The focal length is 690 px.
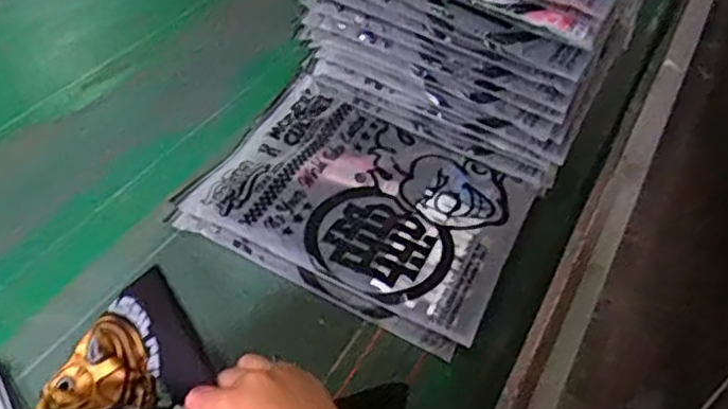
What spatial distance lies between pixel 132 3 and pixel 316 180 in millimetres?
500

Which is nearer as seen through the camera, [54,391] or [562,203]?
[54,391]

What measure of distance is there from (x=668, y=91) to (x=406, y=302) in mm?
617

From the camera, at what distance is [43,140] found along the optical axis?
818 mm

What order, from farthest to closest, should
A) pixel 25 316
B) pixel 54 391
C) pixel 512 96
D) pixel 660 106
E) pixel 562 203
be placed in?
pixel 660 106, pixel 562 203, pixel 512 96, pixel 25 316, pixel 54 391

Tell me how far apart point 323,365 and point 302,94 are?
332mm

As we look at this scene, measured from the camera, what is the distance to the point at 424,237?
69.1 centimetres

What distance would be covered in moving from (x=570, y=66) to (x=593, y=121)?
0.497 feet

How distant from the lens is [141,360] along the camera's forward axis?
1.767 ft

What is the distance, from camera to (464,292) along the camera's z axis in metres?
0.65

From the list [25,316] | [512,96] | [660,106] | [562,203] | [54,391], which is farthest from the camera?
[660,106]

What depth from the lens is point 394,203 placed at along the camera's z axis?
71.6cm

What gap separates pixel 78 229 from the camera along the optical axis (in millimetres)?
694

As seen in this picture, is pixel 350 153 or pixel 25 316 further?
pixel 350 153

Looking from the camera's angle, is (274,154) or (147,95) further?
(147,95)

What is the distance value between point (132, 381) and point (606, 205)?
0.57m

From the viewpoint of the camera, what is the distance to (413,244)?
0.68 metres

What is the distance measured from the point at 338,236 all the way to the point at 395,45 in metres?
0.22

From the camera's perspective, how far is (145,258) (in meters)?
0.68

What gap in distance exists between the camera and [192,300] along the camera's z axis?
26.02 inches

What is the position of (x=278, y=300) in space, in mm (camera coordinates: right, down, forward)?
(-82, 92, 664)

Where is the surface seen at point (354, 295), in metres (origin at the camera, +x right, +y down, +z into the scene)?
(-0.009, 0.085, 0.651)

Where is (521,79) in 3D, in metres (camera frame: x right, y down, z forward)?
(0.156, -0.123, 0.687)
